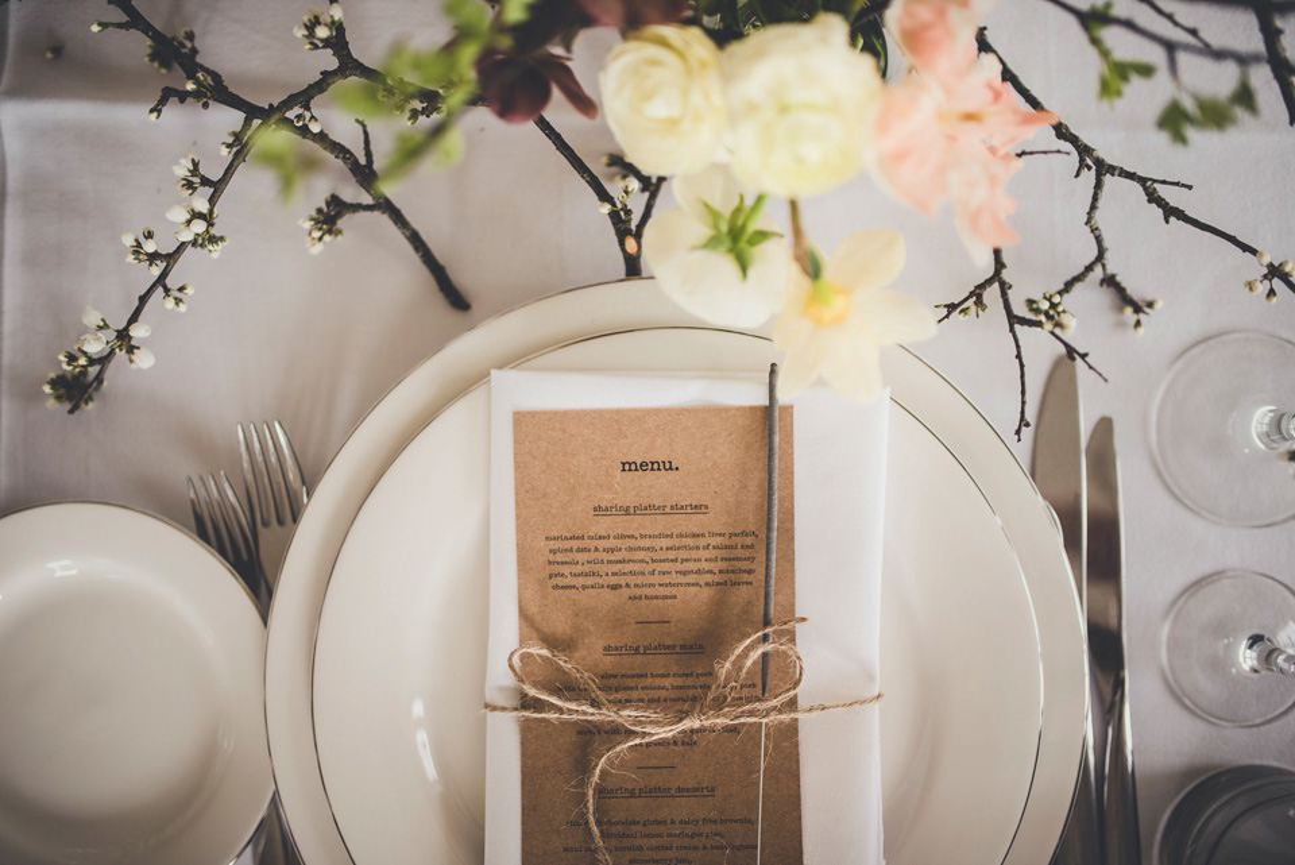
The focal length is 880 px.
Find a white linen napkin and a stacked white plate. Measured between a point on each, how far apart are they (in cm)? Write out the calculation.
White linen napkin: pixel (818, 594), depth: about 31.0 cm
Stacked white plate: pixel (428, 611), depth: about 31.6 cm
Difference in the image plane: about 13.9 cm
Depth difference = 31.6 - 31.0 = 0.6 cm
Straight-line distance = sqrt(difference in the image plane^2 + depth difference^2) = sqrt(13.9^2 + 0.6^2) = 13.9 cm
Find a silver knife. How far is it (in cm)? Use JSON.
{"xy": [1110, 648], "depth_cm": 34.8}
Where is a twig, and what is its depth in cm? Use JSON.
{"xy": [170, 261], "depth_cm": 30.5}
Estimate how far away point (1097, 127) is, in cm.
35.8
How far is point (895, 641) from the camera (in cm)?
31.8
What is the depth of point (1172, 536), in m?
0.360
